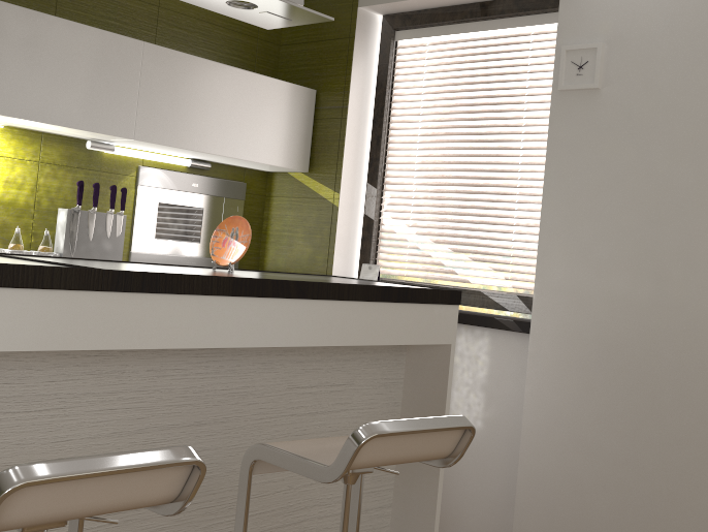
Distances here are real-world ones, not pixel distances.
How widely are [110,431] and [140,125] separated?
1833 millimetres

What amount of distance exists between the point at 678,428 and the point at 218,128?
2419 millimetres

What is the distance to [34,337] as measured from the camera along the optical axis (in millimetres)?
2125

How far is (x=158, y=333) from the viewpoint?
7.78 feet

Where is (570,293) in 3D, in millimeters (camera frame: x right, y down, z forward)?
(853, 110, 3586)

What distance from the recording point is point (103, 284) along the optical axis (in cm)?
224

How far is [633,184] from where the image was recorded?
3.43 metres

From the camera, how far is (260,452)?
2.29 m

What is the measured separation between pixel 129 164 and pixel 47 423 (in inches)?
85.8

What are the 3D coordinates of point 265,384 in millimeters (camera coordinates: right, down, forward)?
(-279, 375, 2934)

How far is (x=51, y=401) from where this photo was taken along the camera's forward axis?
2397mm

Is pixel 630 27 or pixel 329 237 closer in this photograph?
pixel 630 27

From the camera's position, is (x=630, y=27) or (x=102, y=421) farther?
(x=630, y=27)

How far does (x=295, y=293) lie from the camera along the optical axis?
8.89 ft

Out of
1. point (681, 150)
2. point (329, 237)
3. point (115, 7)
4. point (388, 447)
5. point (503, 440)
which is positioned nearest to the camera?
point (388, 447)

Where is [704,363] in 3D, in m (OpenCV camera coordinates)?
(1.24, 0.34, 3.21)

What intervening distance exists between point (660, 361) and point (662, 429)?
0.24 m

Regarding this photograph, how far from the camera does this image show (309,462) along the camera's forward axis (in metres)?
2.15

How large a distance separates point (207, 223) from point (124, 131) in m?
0.88

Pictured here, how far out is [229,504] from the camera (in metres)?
2.86

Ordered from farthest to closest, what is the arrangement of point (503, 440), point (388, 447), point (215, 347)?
point (503, 440) > point (215, 347) > point (388, 447)

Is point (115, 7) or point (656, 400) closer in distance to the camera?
point (656, 400)

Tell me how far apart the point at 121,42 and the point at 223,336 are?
1891mm
